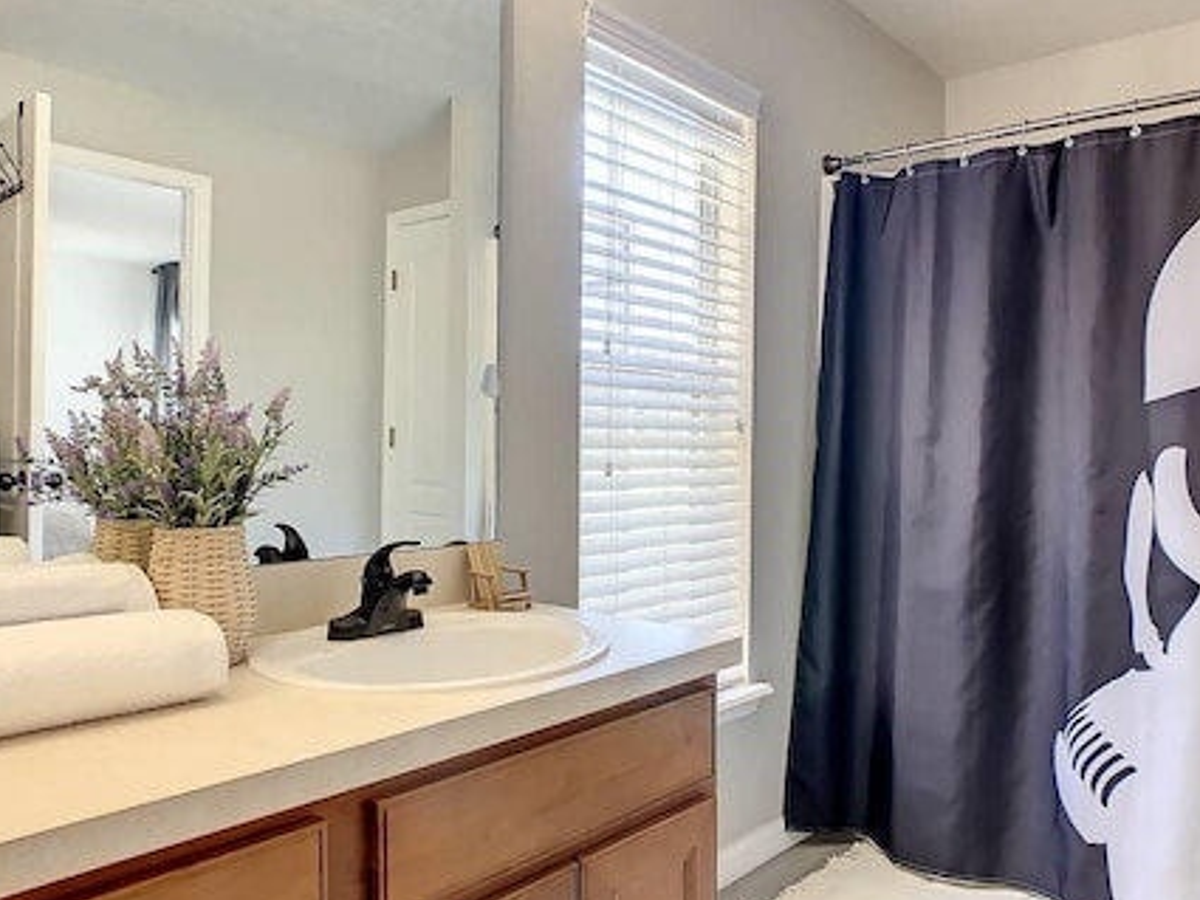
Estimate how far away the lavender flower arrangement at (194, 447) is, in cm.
126.7
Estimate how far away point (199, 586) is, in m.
1.23
